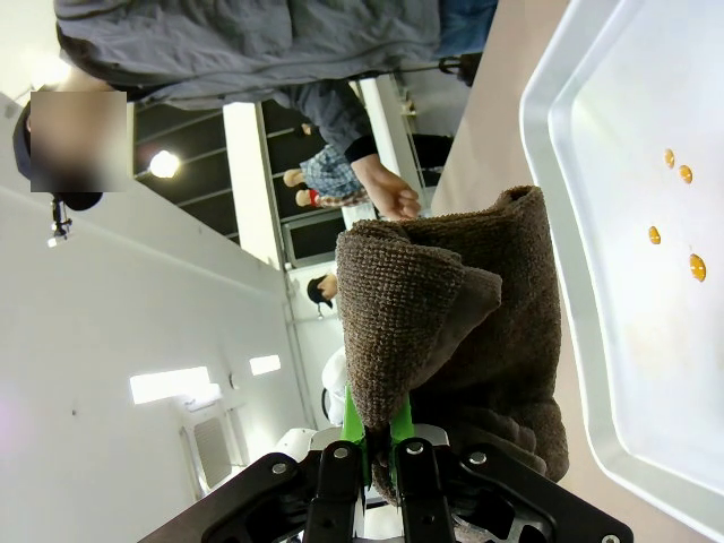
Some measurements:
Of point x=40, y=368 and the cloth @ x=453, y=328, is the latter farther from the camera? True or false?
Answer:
False
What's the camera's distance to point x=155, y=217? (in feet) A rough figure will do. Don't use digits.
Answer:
Ten feet
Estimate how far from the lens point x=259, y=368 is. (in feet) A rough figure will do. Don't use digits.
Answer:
Fifteen feet
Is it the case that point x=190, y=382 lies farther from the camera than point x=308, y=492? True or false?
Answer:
True
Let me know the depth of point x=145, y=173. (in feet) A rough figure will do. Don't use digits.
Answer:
Seventeen feet
